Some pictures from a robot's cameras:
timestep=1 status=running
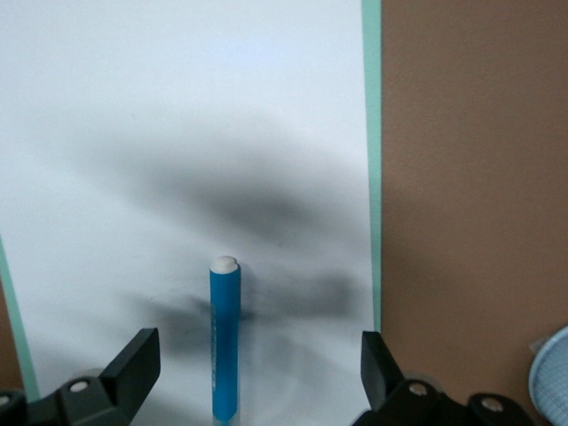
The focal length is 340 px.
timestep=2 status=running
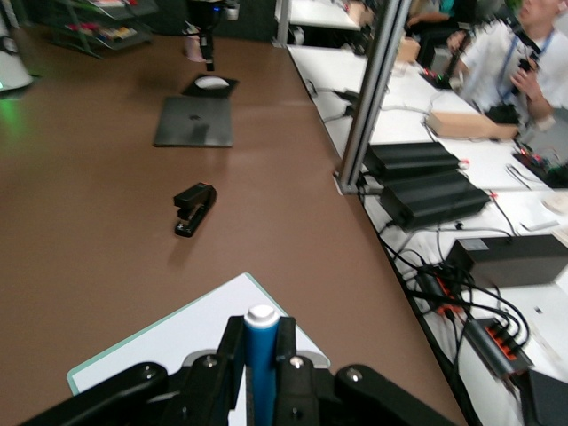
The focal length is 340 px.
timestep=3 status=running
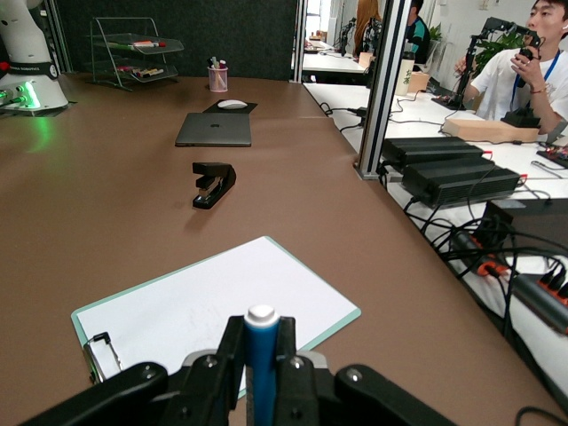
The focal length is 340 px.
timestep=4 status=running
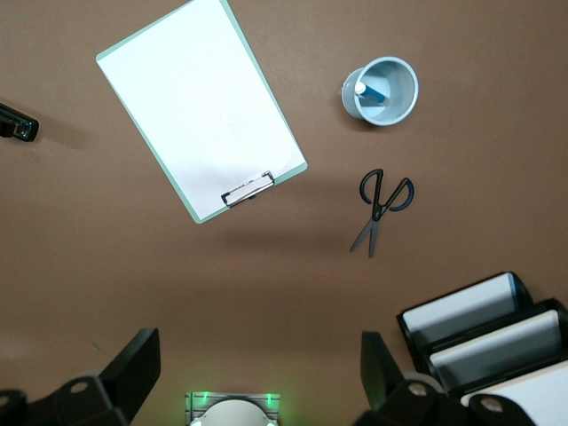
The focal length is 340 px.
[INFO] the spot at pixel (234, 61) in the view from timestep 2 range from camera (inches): 59.4
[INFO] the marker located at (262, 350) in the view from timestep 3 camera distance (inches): 5.8
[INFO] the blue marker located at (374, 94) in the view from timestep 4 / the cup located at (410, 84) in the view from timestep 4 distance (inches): 2.8
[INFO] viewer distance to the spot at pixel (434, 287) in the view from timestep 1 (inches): 8.1
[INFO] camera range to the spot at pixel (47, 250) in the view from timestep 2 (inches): 24.5
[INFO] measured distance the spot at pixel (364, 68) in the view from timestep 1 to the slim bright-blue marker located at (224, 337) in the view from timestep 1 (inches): 6.6
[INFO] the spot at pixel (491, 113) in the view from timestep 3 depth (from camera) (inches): 59.9
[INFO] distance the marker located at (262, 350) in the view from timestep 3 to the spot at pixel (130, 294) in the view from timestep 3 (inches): 14.9
